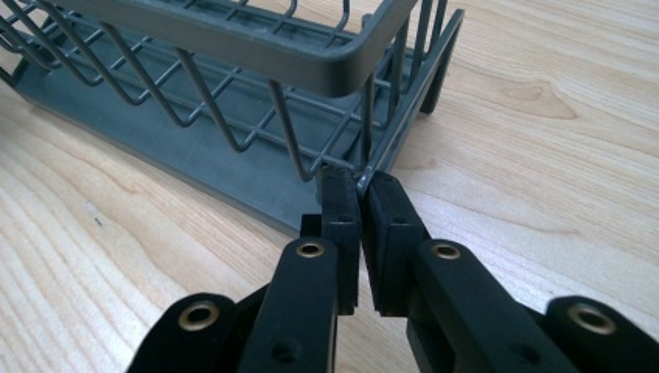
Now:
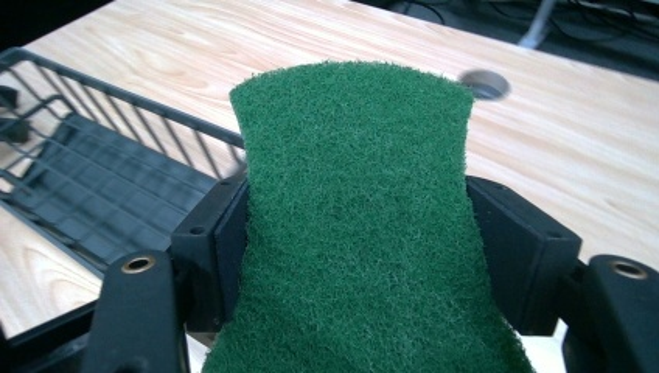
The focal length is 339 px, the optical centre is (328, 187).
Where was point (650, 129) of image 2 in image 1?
out of view
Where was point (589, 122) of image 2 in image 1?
out of view
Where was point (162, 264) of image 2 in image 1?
on the gripper
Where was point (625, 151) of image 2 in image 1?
out of view
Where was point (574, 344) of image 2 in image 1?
on the gripper
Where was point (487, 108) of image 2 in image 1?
out of view
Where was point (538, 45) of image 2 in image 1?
out of view
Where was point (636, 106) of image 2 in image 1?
out of view
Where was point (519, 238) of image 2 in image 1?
on the gripper
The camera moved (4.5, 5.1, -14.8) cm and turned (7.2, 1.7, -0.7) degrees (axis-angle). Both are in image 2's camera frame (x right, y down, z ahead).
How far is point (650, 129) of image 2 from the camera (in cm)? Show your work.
Match in image 1: out of view, so can't triangulate
Depth ≈ 30.2 cm
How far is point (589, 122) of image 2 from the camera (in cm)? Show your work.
Match in image 1: out of view, so can't triangulate
Depth ≈ 31.2 cm
